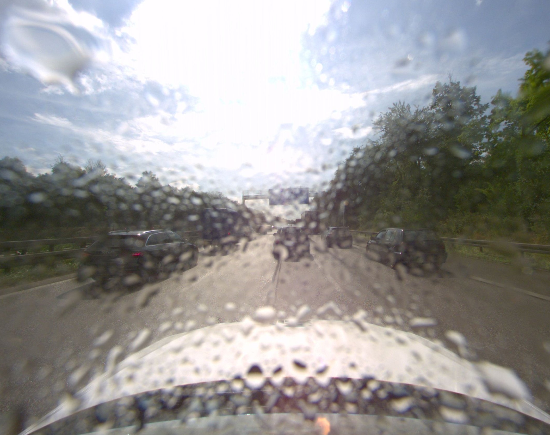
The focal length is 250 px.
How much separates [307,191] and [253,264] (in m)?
41.8

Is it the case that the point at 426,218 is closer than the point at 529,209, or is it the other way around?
the point at 529,209

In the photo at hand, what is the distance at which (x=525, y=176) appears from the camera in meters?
13.0

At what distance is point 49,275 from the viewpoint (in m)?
8.01

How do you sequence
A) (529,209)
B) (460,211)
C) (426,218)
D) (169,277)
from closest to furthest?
1. (169,277)
2. (529,209)
3. (460,211)
4. (426,218)

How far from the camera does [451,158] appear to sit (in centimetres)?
2115

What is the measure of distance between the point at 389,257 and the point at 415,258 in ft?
2.79

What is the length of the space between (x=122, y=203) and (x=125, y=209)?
18175 mm

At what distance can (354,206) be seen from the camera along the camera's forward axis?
56.6 metres

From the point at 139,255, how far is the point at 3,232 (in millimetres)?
65763

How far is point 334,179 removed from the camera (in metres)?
71.4

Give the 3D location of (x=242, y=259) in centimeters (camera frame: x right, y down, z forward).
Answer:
(-139, 183, 1130)

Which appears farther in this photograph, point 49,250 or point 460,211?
point 460,211

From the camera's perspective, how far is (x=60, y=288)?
6586 millimetres

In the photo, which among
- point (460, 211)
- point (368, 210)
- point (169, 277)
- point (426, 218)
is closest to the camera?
point (169, 277)

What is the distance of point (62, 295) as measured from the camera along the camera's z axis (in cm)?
589

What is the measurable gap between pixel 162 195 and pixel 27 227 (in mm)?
30960

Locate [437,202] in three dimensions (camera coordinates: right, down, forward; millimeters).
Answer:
(16283, -1434, 24407)

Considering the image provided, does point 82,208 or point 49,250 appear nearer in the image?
point 49,250

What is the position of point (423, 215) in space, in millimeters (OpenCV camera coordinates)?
(15008, -196, 24679)

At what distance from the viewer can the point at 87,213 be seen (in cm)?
7100

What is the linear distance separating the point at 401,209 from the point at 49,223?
80795 millimetres

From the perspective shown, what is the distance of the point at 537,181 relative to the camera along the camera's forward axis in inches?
455
